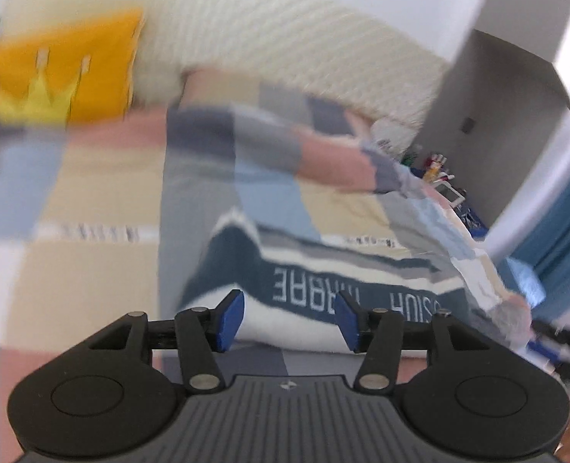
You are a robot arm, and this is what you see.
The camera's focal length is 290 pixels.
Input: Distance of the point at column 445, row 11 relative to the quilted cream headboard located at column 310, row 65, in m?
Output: About 0.74 m
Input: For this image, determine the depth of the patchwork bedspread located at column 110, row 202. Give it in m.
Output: About 0.45 m
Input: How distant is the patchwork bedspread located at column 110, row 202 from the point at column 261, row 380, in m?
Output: About 0.51 m
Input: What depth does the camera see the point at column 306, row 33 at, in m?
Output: About 0.78 m
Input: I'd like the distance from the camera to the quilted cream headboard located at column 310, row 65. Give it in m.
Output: About 0.85 m
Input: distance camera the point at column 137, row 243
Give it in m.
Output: About 0.42 m
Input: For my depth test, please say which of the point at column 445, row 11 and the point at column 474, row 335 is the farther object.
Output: The point at column 445, row 11
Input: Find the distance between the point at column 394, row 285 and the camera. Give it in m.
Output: About 0.44 m
